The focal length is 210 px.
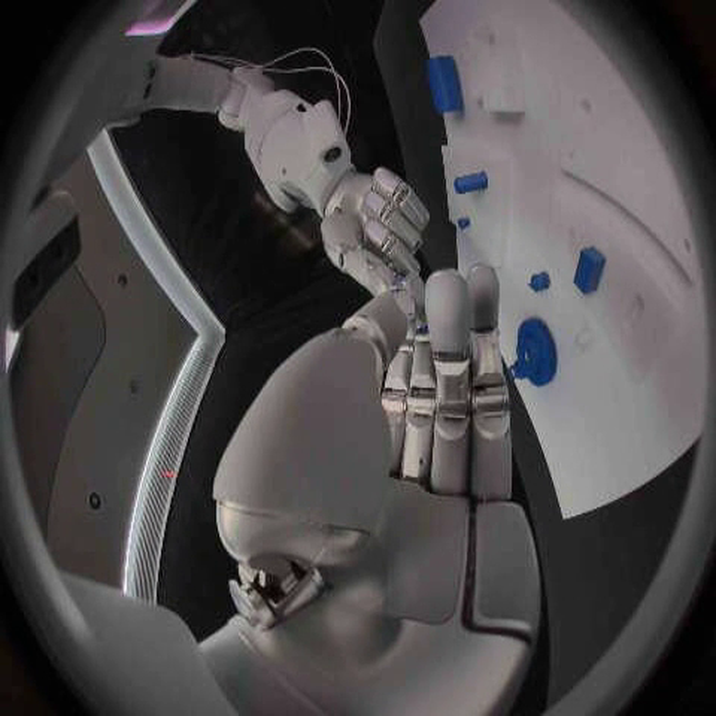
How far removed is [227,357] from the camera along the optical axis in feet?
4.874

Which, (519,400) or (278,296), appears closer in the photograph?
(519,400)

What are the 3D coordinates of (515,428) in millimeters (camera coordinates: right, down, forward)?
(253, 92, 262)

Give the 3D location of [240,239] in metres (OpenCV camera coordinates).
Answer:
(-0.838, -0.670, 1.173)

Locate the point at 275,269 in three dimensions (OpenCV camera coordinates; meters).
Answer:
(-0.633, -0.533, 1.364)

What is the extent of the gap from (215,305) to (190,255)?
436mm

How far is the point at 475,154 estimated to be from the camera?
0.161m

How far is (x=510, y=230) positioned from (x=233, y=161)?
53.61 inches

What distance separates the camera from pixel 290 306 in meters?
1.452

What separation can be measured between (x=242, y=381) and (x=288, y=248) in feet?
2.641

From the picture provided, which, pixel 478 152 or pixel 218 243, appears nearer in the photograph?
pixel 478 152

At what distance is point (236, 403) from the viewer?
1.178 m

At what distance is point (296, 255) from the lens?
1310 millimetres

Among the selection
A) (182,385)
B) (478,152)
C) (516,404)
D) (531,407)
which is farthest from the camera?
(182,385)

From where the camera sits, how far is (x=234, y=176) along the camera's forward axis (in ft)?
2.906

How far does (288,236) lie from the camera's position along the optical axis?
3.969 feet

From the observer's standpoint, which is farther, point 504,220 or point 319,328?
point 319,328

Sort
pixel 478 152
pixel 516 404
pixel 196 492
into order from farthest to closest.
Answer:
pixel 196 492, pixel 516 404, pixel 478 152

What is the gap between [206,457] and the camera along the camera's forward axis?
1.064 meters

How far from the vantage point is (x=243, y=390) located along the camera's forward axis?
3.966 ft

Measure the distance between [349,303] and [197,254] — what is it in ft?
4.153

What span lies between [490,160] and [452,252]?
248 millimetres

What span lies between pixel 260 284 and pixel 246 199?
553mm
